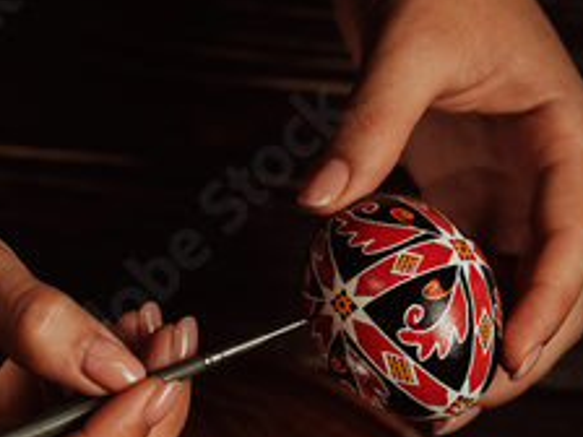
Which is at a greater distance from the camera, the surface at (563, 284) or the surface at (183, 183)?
surface at (183, 183)
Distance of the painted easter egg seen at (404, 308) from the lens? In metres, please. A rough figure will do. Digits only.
0.33
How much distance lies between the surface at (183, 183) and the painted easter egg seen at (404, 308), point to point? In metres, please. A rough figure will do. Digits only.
0.16
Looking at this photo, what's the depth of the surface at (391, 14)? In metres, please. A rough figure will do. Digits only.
0.34
